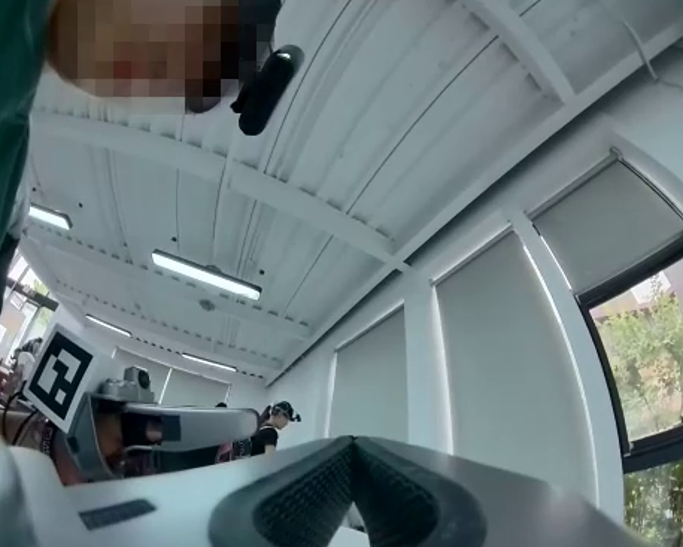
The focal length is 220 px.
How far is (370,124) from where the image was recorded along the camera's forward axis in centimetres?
130.9

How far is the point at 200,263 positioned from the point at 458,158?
257.4cm

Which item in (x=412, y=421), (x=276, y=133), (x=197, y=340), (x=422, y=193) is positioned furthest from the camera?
(x=197, y=340)

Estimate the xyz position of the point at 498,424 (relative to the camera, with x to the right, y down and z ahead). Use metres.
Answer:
(0.798, 0.732, 0.810)

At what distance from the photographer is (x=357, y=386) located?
2.12 meters

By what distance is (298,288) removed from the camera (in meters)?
2.54

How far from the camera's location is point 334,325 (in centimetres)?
287.0

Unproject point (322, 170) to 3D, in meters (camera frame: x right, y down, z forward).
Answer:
(-0.134, -0.725, 1.565)

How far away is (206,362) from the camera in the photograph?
3.84 m

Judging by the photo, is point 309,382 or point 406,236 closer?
point 406,236

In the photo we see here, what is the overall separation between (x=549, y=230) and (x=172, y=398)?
22.731ft

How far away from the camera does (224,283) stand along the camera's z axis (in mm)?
2080

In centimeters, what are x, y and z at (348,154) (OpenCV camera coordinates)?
(3.6, -80.0, 146.6)

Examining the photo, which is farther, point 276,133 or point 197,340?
point 197,340

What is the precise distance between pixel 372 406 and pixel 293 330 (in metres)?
1.61

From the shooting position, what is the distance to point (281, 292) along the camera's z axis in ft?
8.62

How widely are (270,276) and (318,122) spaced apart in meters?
1.58

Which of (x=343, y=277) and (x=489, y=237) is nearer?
(x=489, y=237)

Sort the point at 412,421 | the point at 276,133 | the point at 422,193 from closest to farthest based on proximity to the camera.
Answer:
the point at 412,421 < the point at 276,133 < the point at 422,193

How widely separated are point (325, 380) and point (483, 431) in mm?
2083

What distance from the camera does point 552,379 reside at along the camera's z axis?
2.276 feet

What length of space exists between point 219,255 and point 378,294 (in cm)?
168.1

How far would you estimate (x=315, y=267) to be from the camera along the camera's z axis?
2278 millimetres
